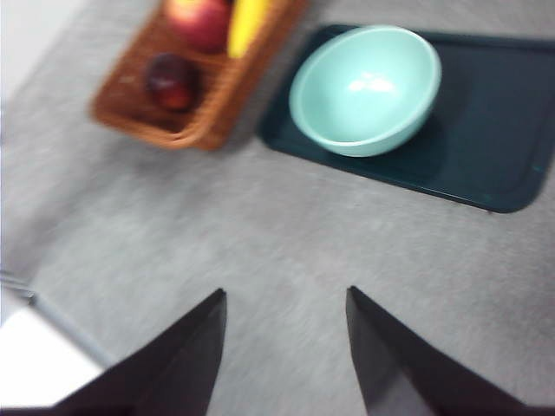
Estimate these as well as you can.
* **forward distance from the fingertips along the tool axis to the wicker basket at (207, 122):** 28.3cm
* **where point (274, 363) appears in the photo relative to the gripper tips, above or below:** below
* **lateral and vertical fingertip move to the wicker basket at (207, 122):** left: 7.6cm; up: 1.0cm
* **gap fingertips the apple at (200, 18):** 42.0cm
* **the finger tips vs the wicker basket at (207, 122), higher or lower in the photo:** lower
